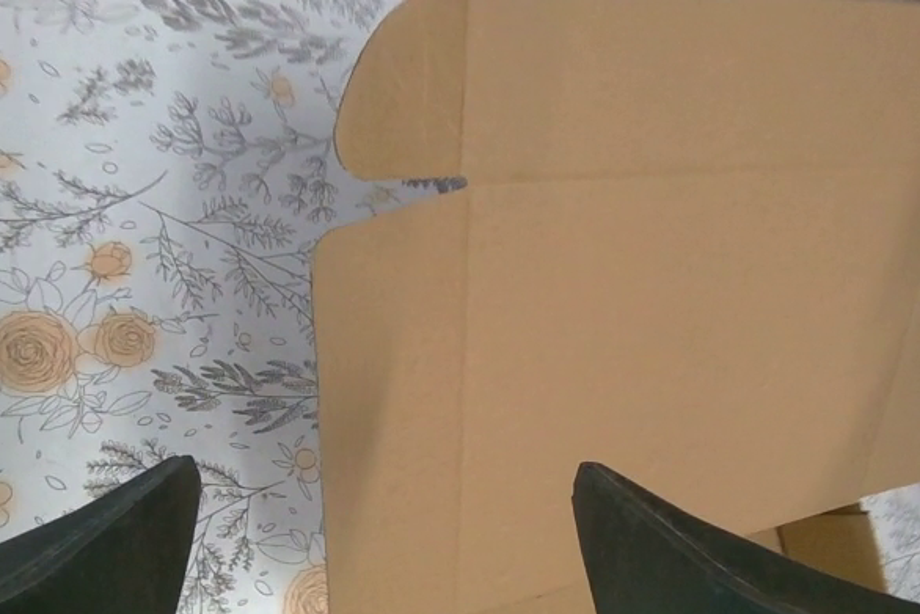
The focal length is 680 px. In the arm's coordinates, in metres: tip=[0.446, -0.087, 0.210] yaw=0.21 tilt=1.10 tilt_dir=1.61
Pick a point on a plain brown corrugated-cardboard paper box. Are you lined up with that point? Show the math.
Plain brown corrugated-cardboard paper box: pixel (697, 305)
Going straight down, the gripper lands at: (263, 498)
Gap right in the picture ≈ 0.153 m
Gap up in the picture ≈ 0.076 m
Picture right, in the arm's axes = (cos(yaw), sin(yaw)) = (cos(0.21), sin(0.21)) = (0.978, 0.208)
Picture up, in the arm's axes = (-sin(yaw), cos(yaw)) = (-0.208, 0.978)
Move = gap right × picture right + gap up × picture up = 0.153 × (0.978, 0.208) + 0.076 × (-0.208, 0.978) = (0.134, 0.106) m
New position = tip + move = (0.446, -0.087) + (0.134, 0.106) = (0.580, 0.019) m
Length of the move = √(0.134² + 0.106²) = 0.171 m
Lined up (within 0.02 m)? 0.171 ≥ 0.02, so no
